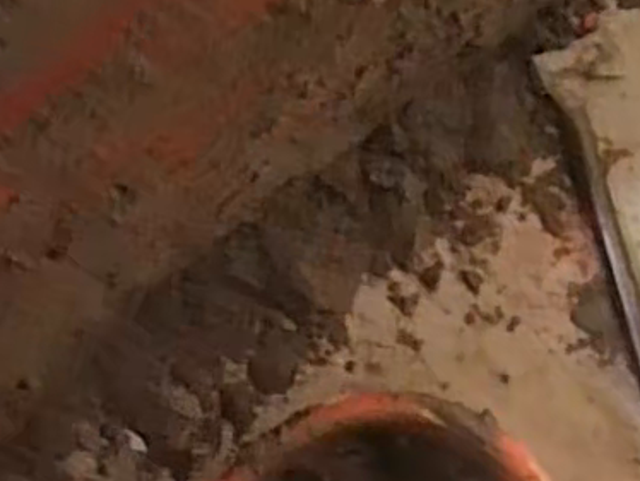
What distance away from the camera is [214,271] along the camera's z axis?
752 millimetres

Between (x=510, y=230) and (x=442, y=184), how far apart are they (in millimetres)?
63

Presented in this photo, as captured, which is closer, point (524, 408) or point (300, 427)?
point (300, 427)

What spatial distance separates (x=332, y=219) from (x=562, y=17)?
0.732 ft

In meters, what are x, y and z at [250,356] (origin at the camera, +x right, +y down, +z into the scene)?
(-0.052, 0.088, 0.760)

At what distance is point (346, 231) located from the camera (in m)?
0.76

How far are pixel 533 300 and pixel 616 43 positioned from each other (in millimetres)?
201

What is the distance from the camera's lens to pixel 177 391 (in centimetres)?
76.0

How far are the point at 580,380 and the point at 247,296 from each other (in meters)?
0.26

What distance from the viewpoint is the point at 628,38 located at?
2.515 feet

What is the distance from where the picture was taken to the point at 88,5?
0.21 meters

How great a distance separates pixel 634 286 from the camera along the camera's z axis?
74.9 cm

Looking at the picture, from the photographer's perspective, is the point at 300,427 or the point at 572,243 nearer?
the point at 300,427

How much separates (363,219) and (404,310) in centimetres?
7.6

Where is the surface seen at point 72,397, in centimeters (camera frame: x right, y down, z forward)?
(-18.4, 11.7, 75.2)

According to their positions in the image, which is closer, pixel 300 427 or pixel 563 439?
pixel 300 427

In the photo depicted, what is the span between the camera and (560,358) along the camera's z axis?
2.508 ft

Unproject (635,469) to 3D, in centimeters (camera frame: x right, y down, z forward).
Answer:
(24.1, 17.5, 76.2)

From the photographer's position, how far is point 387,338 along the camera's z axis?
2.510ft

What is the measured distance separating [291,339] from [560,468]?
229mm

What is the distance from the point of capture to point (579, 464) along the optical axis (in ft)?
2.51
